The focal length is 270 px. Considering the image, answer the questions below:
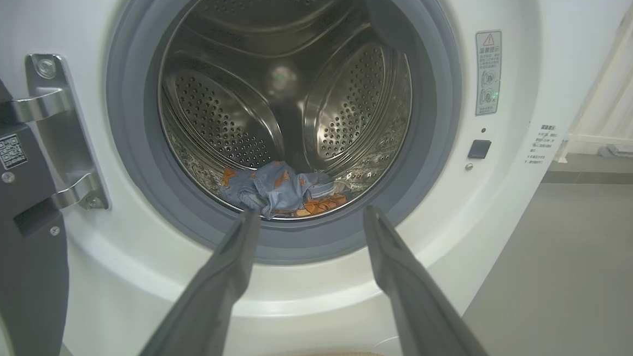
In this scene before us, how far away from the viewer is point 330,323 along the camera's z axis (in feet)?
1.234

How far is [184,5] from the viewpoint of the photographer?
0.178m

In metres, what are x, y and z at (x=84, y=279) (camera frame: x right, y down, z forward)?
(-0.248, 0.109, 0.281)

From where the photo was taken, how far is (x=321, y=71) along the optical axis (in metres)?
0.460

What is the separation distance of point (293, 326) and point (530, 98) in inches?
15.09

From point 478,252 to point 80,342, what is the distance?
52.7 cm

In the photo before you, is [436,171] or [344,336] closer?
[436,171]

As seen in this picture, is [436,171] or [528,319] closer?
[436,171]

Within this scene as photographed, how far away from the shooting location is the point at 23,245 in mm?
178

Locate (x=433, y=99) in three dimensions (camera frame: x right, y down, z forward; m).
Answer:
(0.108, -0.073, 0.243)

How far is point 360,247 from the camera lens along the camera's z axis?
13.25 inches

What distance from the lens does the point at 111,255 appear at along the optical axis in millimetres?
275

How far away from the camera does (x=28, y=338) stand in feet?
0.607

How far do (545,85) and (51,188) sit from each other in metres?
0.421

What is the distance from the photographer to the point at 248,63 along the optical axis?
0.461m

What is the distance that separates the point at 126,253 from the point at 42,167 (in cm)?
12.9

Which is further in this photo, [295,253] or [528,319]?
[528,319]
